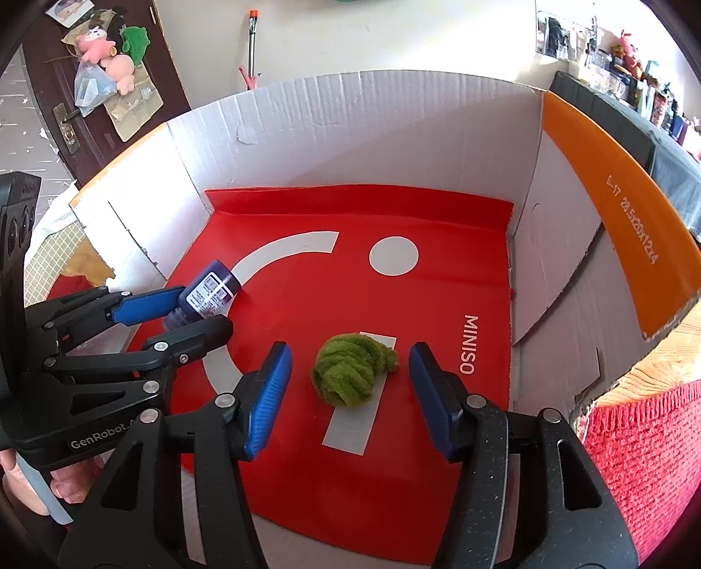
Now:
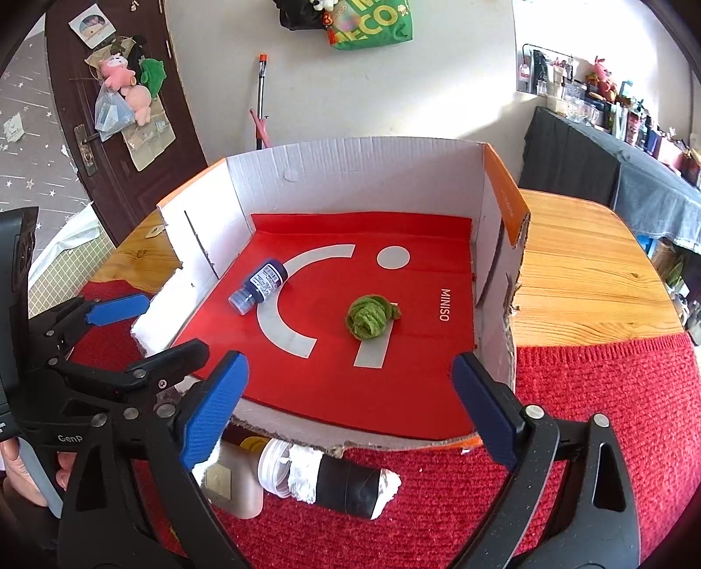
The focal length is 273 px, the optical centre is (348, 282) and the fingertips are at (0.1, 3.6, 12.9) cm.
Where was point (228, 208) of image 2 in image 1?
[176, 185]
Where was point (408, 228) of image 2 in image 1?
[417, 210]
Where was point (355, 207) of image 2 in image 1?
[340, 178]
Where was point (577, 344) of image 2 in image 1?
[628, 399]
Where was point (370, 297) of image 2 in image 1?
[351, 340]
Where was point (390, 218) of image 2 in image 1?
[390, 194]
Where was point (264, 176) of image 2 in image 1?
[214, 139]
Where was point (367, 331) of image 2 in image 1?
[341, 401]
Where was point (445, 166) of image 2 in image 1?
[477, 119]
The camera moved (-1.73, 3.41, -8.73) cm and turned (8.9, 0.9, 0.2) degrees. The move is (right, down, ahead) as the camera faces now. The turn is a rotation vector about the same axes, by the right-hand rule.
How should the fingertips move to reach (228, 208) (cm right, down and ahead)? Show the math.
In image 1: (176, 185)
Lens distortion: too large to triangulate
Estimated depth ≈ 28.9 cm
Right of the camera ≈ -14.0 cm
Down from the camera ≈ -8.6 cm
From the fingertips = (right, down, depth) - fingertips = (-14.0, -8.6, 28.9) - (0.1, 3.6, 12.9) = (-14.1, -12.2, 16.0) cm
Between the fingers? no
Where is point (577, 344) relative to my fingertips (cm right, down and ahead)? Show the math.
In image 1: (628, 399)
Lens distortion: too large to triangulate
Estimated depth ≈ 16.9 cm
Right of the camera ≈ 19.9 cm
Down from the camera ≈ 5.4 cm
From the fingertips = (right, down, depth) - fingertips = (19.9, 5.4, 16.9) - (0.1, 3.6, 12.9) = (19.8, 1.8, 4.0) cm
Between the fingers? no
